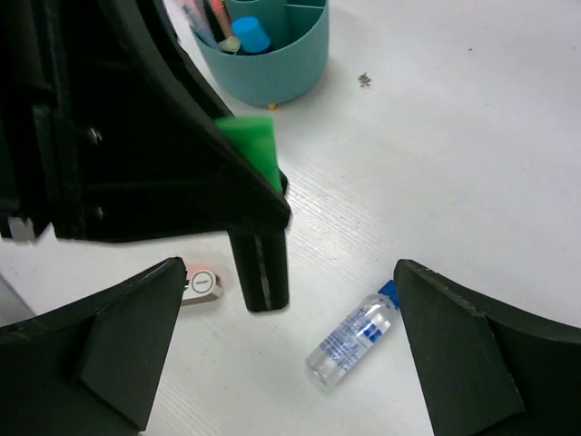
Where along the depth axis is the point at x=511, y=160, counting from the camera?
14.5 inches

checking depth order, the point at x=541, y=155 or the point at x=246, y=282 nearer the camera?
the point at x=246, y=282

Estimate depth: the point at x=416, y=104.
16.1 inches

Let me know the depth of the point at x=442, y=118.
15.6 inches

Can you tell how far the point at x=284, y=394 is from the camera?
12.4 inches

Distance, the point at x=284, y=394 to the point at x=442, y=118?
13.0 inches

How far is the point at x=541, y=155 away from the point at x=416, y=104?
5.5 inches

